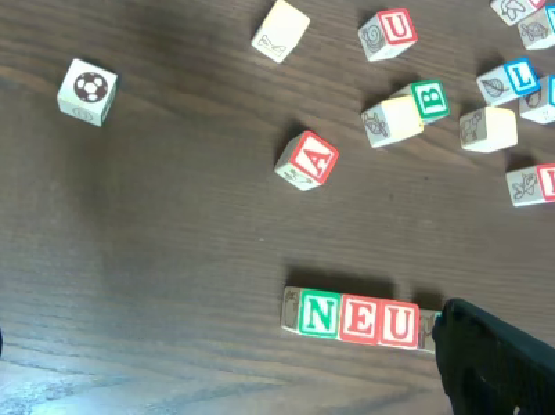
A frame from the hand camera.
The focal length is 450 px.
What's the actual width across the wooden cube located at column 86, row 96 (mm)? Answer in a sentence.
In reality, the wooden cube located at column 86, row 96 is 33mm wide.
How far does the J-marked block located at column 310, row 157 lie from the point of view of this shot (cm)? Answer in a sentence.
The J-marked block located at column 310, row 157 lies at roughly 31.8cm from the camera.
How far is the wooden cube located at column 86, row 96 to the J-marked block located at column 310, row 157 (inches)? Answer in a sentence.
Measured in 3D, the distance from the wooden cube located at column 86, row 96 to the J-marked block located at column 310, row 157 is 6.2in.
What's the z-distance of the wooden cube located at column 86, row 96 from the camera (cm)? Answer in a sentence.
The wooden cube located at column 86, row 96 lies at roughly 28.9cm from the camera.
